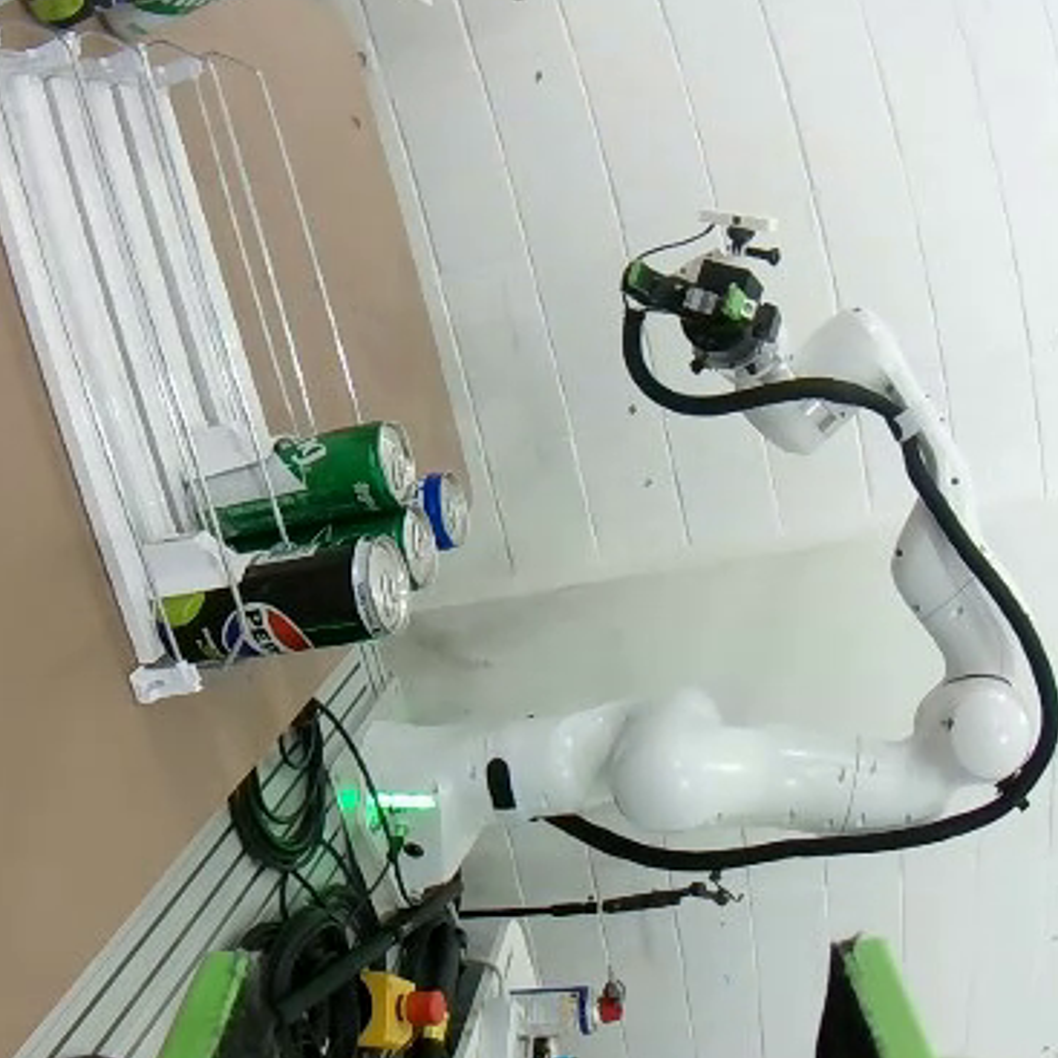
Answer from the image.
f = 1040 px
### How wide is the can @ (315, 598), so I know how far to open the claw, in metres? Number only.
0.050

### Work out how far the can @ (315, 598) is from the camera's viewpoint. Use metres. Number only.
0.531

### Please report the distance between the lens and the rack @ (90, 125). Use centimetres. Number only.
56.7

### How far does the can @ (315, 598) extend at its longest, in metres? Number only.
0.137

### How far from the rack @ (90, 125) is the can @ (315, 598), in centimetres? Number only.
32.8

